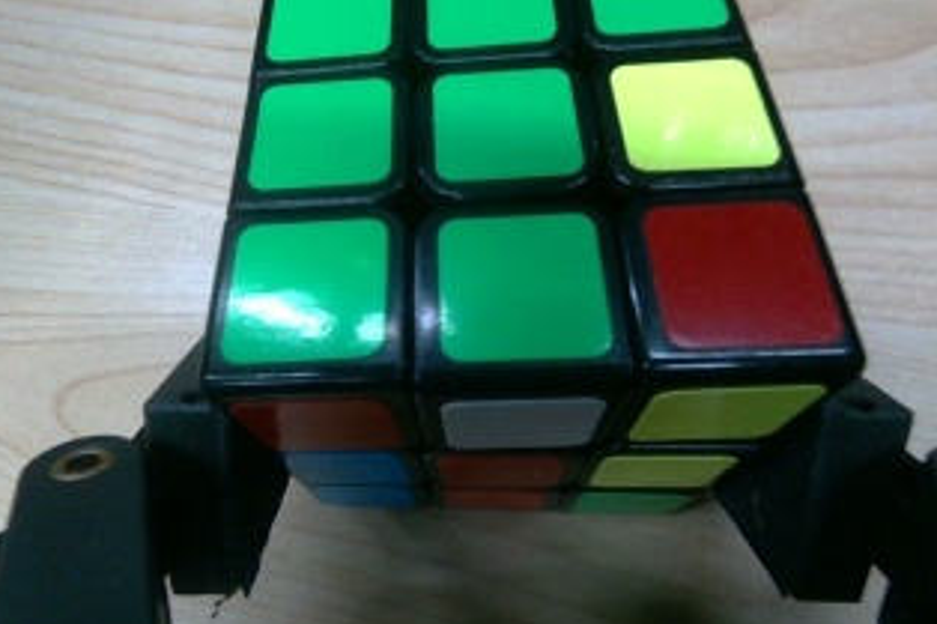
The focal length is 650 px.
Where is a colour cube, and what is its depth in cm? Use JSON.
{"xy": [529, 329], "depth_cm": 5.4}
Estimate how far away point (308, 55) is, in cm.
7.2
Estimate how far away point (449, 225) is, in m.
0.060
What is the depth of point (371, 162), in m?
0.064
